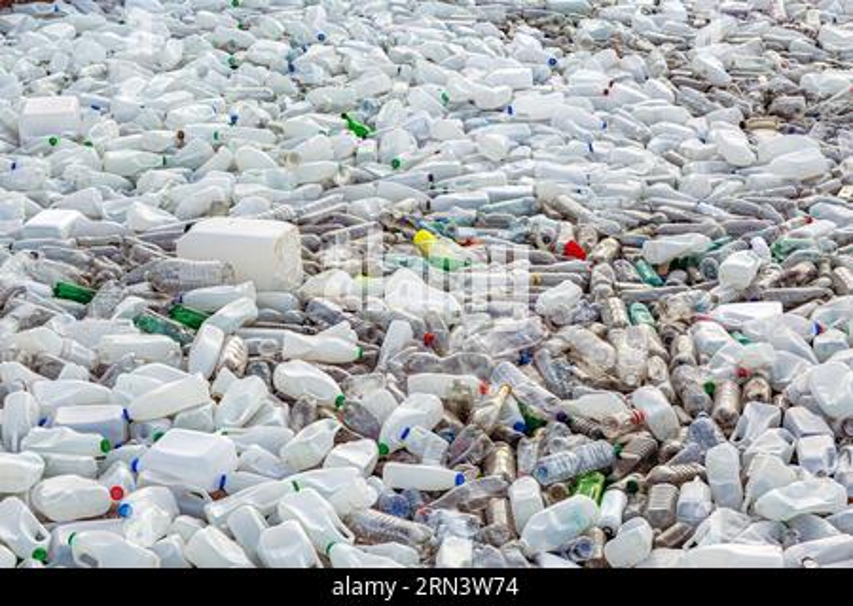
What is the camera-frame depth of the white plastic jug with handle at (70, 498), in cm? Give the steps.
Opposite edges: (30, 503), (109, 491)
Physical size across the line of sight ≈ 24.4 cm
Apparent size = √((109 - 30)² + (503 - 491)²) = 80 px
Focal length ≈ 1340 px
Depth = focal length × physical size / apparent size = 1340 × 24.4 / 80 = 408.7 cm
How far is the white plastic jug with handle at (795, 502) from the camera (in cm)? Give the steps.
Opposite edges: (753, 506), (846, 491)
Physical size across the line of sight ≈ 28.4 cm
Apparent size = √((846 - 753)² + (506 - 491)²) = 94 px
Depth = focal length × physical size / apparent size = 1340 × 28.4 / 94 = 404.9 cm
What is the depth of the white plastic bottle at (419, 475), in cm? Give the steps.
Opposite edges: (382, 475), (465, 481)
Physical size across the line of sight ≈ 26.5 cm
Apparent size = √((465 - 382)² + (481 - 475)²) = 83 px
Depth = focal length × physical size / apparent size = 1340 × 26.5 / 83 = 427.8 cm
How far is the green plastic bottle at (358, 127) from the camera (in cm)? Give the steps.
Opposite edges: (341, 114), (369, 136)
Physical size across the line of sight ≈ 18.6 cm
Apparent size = √((369 - 341)² + (136 - 114)²) = 36 px
Depth = focal length × physical size / apparent size = 1340 × 18.6 / 36 = 692.3 cm
